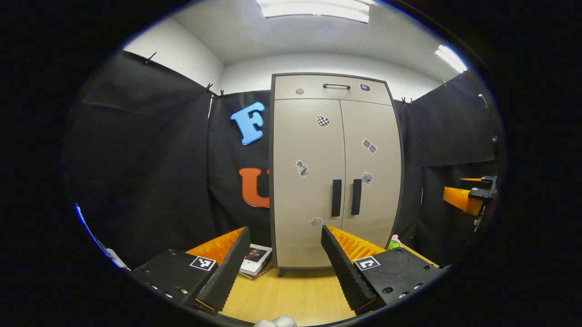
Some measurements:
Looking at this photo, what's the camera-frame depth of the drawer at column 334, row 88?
The range from the camera to the drawer at column 334, row 88 is 0.461 metres.

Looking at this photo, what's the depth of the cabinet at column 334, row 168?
The range from the camera to the cabinet at column 334, row 168 is 0.462 metres.

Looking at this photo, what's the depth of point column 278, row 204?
The range from the camera to point column 278, row 204 is 0.469 metres.

